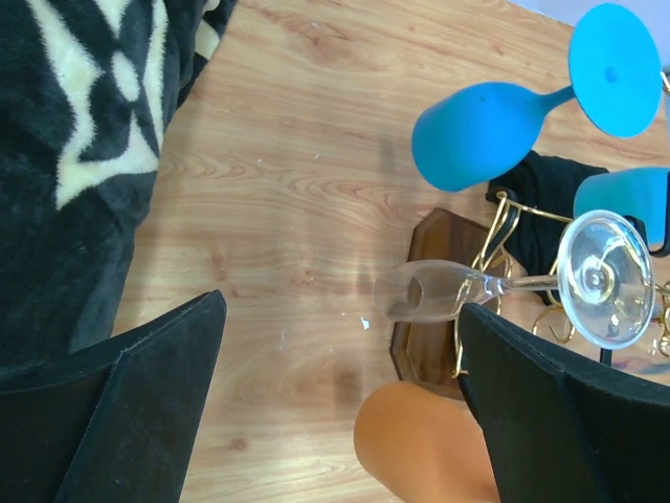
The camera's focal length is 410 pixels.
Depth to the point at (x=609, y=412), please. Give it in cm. Depth: 6.5 centimeters.
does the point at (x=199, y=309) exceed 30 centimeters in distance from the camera nope
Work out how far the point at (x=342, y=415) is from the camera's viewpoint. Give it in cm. Its depth is about 42.5 centimeters.
